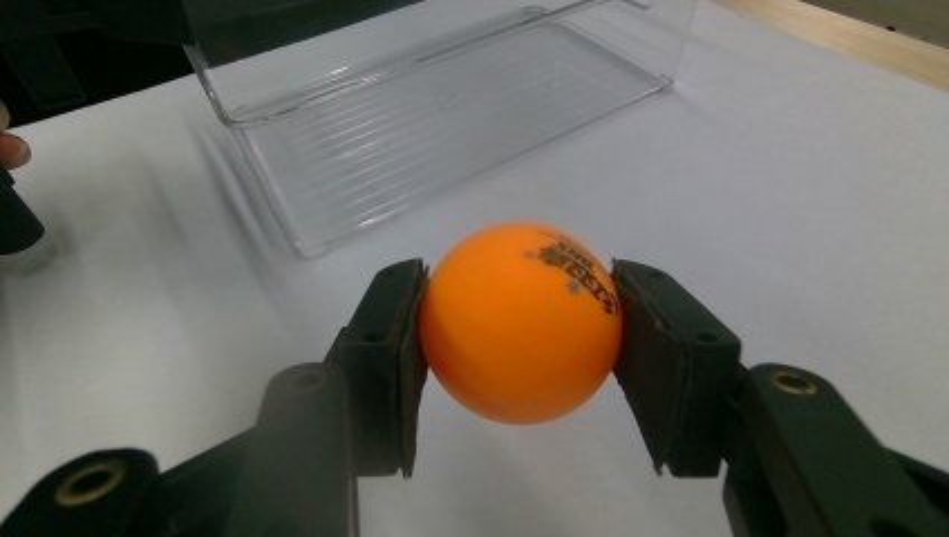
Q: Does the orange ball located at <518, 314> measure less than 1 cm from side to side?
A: no
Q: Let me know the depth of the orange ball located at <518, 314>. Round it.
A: Somewhere near 8 cm.
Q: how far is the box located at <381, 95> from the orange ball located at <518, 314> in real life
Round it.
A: roughly 28 cm
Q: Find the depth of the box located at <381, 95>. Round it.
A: 32 cm, roughly.
